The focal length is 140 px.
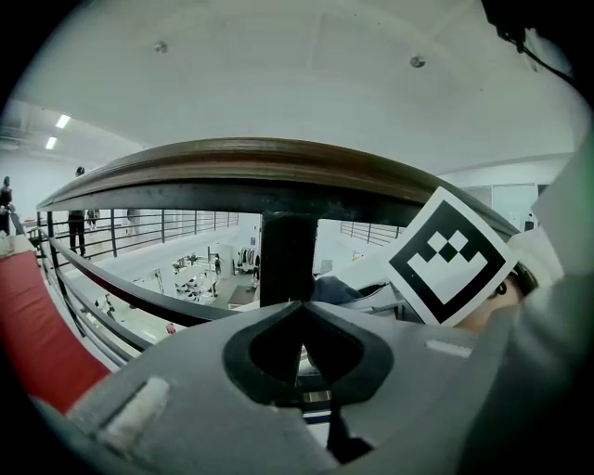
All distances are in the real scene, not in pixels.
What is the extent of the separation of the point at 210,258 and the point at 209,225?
3.663m

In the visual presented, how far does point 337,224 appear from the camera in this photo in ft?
26.103

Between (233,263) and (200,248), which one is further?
(233,263)

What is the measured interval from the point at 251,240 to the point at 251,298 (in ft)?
12.333

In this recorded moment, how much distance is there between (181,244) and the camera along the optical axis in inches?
111.34

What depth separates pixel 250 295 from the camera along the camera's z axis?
451.9 cm

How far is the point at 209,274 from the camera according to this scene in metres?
4.642

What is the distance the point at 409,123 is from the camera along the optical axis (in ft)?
7.639

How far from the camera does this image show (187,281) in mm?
3285

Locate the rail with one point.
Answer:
[279, 168]

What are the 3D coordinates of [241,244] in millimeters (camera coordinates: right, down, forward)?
(-3158, 582, 7434)

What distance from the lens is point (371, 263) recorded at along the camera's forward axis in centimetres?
178.4

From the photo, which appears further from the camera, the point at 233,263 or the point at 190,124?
the point at 233,263

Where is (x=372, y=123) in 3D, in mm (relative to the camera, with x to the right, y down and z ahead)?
(1839, -2760, 2744)

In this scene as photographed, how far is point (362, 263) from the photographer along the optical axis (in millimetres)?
1776

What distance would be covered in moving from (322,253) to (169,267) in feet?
23.254

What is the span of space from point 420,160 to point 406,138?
86.1 cm
